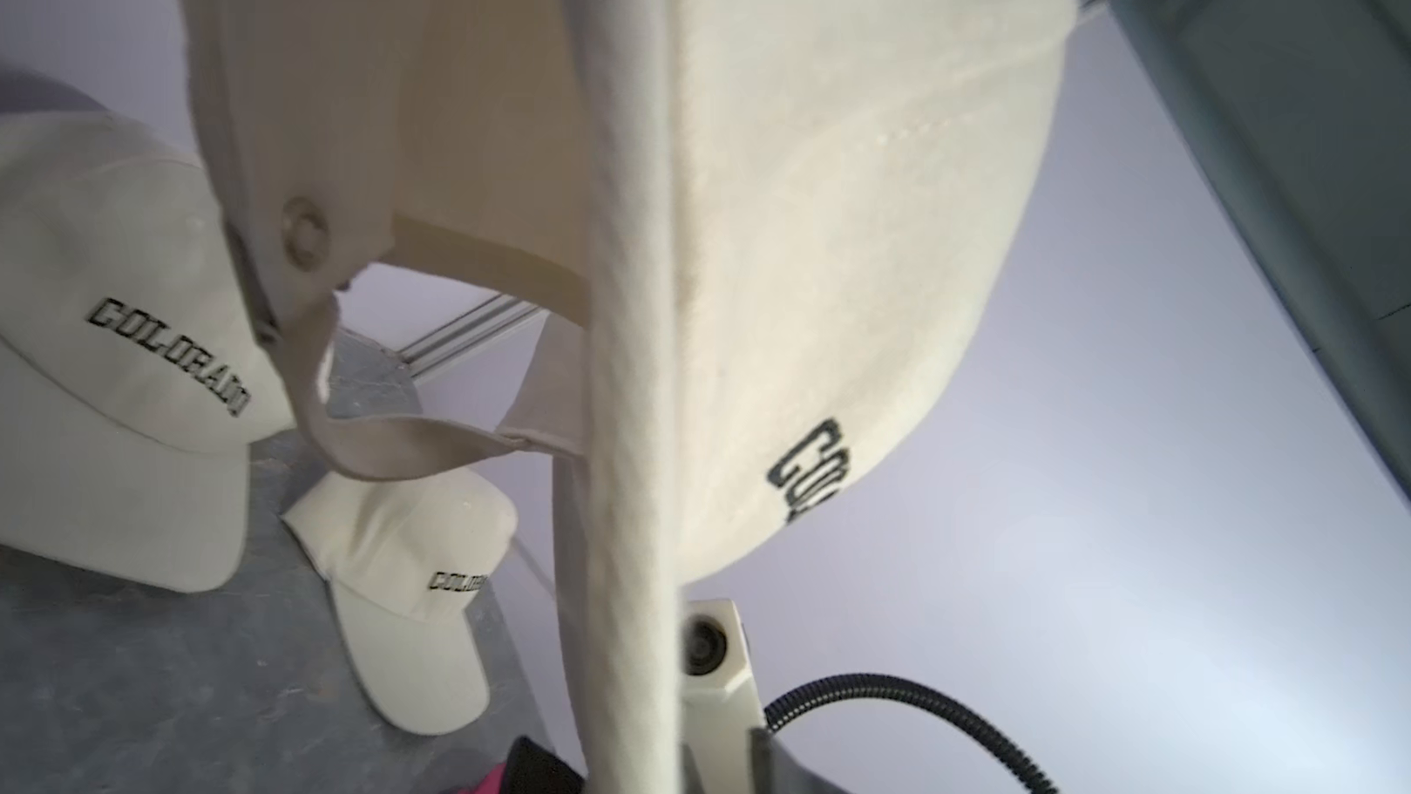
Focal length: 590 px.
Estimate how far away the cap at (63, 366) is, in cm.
26.9
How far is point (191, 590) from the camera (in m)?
0.290
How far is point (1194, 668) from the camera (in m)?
0.596
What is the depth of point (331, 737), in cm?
34.9
